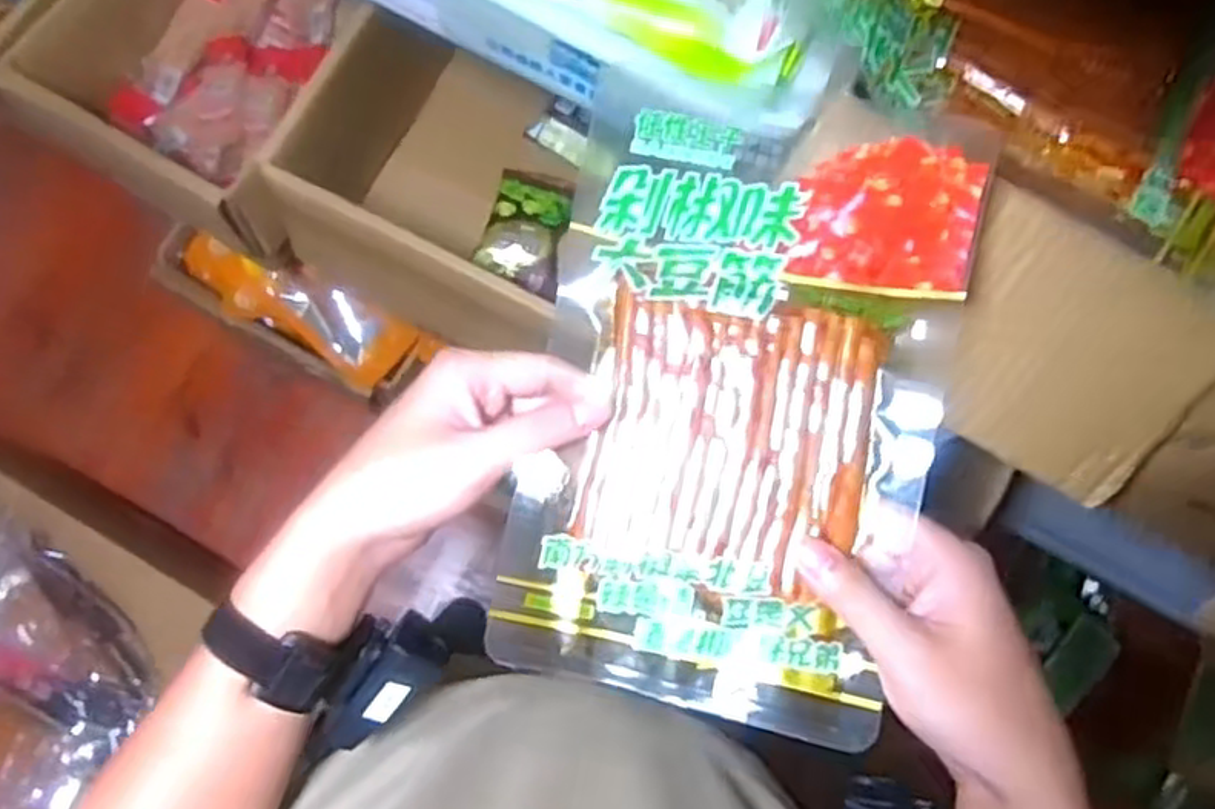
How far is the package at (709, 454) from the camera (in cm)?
41.7
